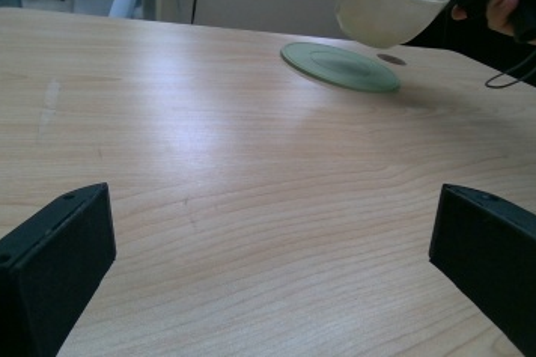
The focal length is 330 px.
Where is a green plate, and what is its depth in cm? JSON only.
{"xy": [341, 67], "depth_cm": 42.2}
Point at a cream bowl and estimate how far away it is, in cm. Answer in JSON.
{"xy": [384, 18], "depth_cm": 33.2}
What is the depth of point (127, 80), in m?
0.29
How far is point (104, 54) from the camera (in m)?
0.32
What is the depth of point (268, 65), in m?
0.39
